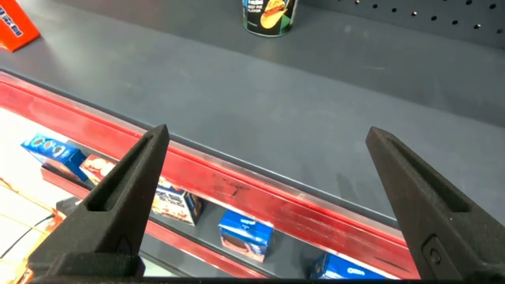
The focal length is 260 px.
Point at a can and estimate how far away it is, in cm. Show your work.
Pixel: (269, 14)
Opposite edges: (244, 18), (293, 18)
Apparent span = 293 - 244 = 49 px
Real span: about 6.6 cm
Depth = focal length * real span / apparent span = 260 * 6.6 / 49 = 35.0 cm
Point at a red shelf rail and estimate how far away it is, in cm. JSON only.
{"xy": [311, 219], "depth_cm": 23.2}
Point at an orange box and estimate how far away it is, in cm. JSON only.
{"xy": [20, 32], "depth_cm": 30.3}
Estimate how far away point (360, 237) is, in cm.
22.2
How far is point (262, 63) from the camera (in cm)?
31.7
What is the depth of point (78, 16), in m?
0.359
